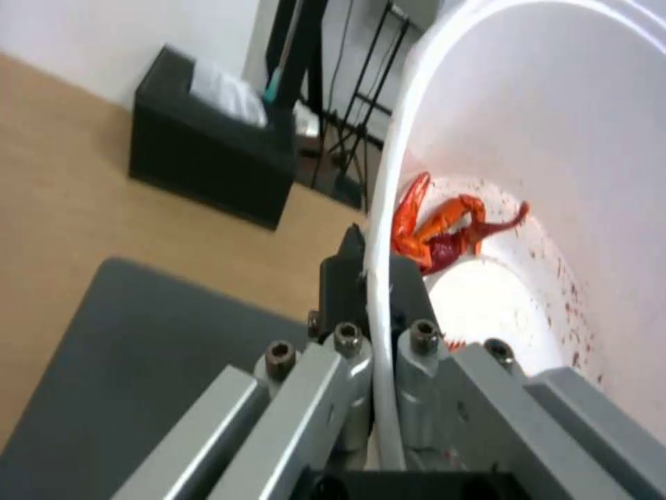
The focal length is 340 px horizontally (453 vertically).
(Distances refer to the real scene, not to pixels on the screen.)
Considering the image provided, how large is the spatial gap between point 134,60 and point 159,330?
0.316 meters

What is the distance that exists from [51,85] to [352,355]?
0.591 meters

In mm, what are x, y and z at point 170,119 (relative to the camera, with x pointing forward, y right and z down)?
(398, -192, -119)

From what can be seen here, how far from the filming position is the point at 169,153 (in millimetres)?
416

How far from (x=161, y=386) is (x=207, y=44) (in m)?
0.359

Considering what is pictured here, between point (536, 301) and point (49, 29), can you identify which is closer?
point (536, 301)

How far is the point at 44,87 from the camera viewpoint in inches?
18.38

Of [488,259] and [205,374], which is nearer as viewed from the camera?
[488,259]

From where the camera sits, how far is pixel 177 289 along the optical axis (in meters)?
0.383

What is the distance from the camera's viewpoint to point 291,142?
49.4 centimetres

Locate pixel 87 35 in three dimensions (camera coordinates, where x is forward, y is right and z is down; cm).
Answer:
(45.6, -33.4, -22.2)

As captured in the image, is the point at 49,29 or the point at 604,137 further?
the point at 49,29

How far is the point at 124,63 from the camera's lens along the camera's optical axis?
0.479 metres

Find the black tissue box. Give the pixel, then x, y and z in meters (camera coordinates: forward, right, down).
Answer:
[208,171], at (0.435, -0.160, -0.079)

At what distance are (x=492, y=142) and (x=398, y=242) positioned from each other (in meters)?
0.077

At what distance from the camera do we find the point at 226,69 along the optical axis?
1.643ft

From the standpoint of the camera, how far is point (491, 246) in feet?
0.686

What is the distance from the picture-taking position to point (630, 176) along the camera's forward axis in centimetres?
18.8
